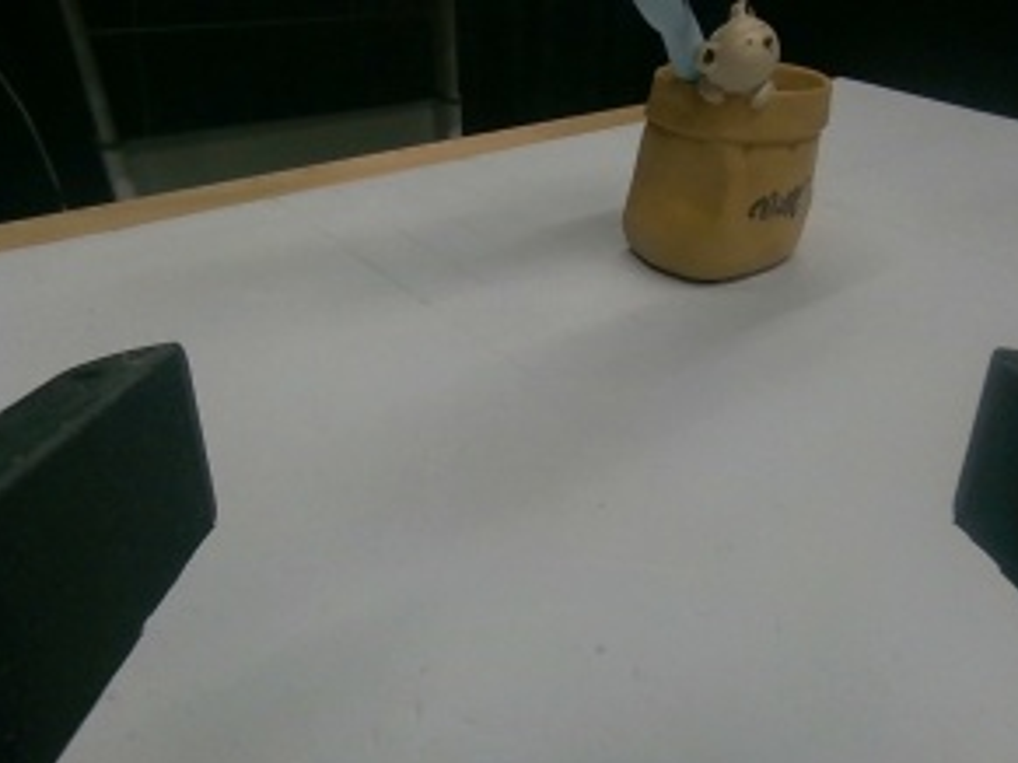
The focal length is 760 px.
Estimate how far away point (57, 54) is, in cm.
134.8
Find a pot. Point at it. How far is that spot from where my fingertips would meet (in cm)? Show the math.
Where the fingertips would meet: pixel (580, 388), depth ≈ 10.8 cm
Pot: pixel (725, 169), depth ≈ 30.3 cm
Ahead = object depth - fingertip depth = 30.3 - 10.8 = 19.5 cm
Right of the fingertips ≈ 6.7 cm
Down from the fingertips ≈ -9.6 cm
Straight-line distance = sqrt(ahead^2 + right^2 + down^2) = sqrt(19.5^2 + 6.7^2 + (-9.6)^2) = 22.7 cm
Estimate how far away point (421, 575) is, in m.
0.189
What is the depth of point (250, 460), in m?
0.223
